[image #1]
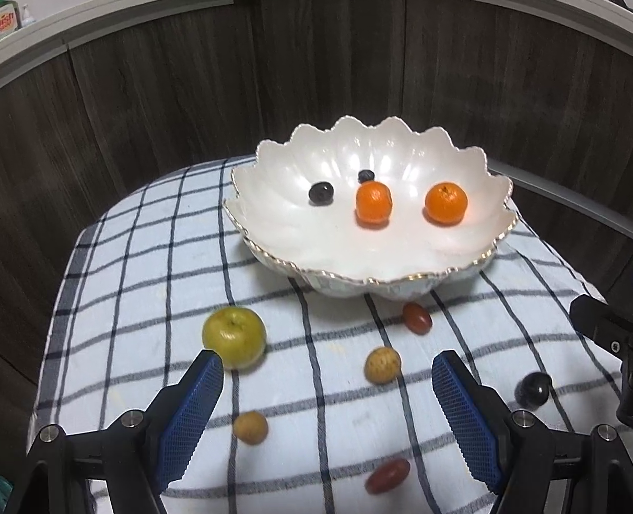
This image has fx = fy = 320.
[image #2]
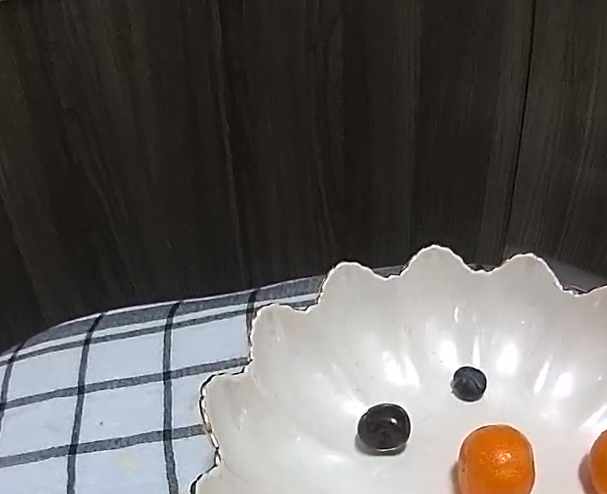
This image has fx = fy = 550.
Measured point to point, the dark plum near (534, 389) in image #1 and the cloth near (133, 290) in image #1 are 0.371 m apart.
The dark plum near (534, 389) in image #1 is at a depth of 0.177 m.
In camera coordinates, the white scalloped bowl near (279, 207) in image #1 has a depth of 0.356 m.
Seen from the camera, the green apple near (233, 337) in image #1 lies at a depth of 0.211 m.
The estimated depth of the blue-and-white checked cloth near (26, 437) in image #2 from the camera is 0.307 m.
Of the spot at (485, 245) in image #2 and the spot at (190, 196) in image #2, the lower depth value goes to the spot at (485, 245) in image #2.
